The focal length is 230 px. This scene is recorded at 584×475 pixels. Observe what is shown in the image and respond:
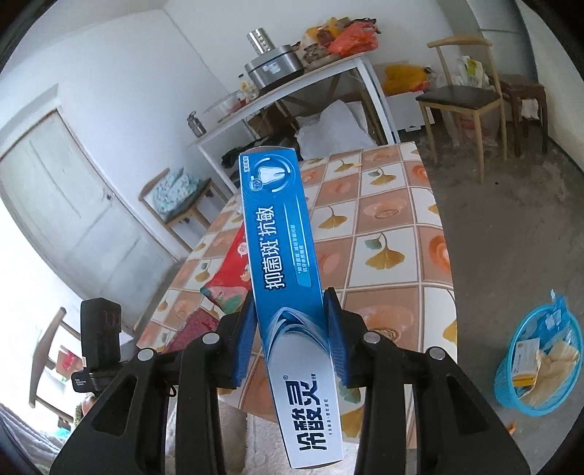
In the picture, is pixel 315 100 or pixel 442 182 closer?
pixel 442 182

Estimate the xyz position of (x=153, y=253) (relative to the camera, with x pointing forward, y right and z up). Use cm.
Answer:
(165.9, -118.6, -9.6)

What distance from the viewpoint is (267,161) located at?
5.05 inches

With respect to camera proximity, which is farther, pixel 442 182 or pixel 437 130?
pixel 437 130

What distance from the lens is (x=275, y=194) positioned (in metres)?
0.126

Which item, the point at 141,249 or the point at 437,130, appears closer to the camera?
the point at 437,130

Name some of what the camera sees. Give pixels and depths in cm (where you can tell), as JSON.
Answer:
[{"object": "cluttered white side table", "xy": [292, 87], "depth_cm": 84.1}, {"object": "blue plastic mesh basket", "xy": [540, 358]}]

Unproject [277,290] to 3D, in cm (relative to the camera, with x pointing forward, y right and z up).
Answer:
(11.4, -0.7, -2.5)

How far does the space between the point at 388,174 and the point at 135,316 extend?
78.43 inches

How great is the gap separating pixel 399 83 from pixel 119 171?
2371 millimetres

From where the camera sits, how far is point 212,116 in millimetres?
1228

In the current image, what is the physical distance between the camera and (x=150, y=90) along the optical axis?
1384 millimetres

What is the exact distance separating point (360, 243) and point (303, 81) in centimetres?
87.8

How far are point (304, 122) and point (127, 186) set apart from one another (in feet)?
4.746

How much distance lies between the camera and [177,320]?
38.4 cm

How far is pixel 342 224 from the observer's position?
351 millimetres

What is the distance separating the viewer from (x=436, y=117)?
1.242 meters

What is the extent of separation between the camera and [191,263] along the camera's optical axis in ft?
1.726
